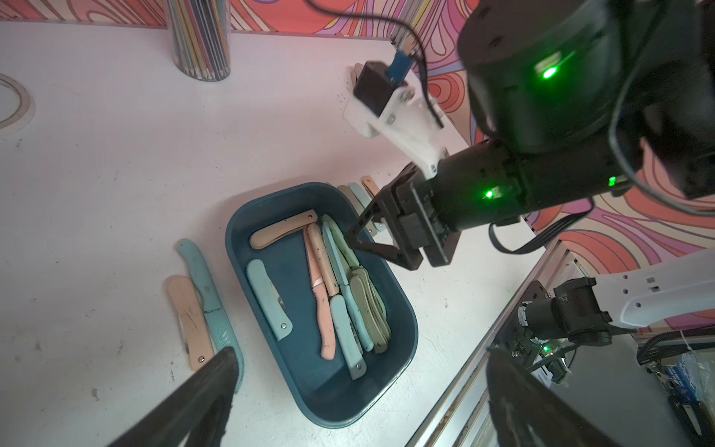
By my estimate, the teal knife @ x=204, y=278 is 281mm from the camera.
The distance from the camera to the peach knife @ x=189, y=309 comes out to 266mm.
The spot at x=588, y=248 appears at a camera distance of 604mm.
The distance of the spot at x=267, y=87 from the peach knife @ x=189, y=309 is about 378mm.
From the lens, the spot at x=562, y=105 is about 113mm away.
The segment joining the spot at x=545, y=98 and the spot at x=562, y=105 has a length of 8mm.
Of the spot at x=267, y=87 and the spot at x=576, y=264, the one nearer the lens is the spot at x=267, y=87.
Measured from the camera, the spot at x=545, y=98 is 113mm away.
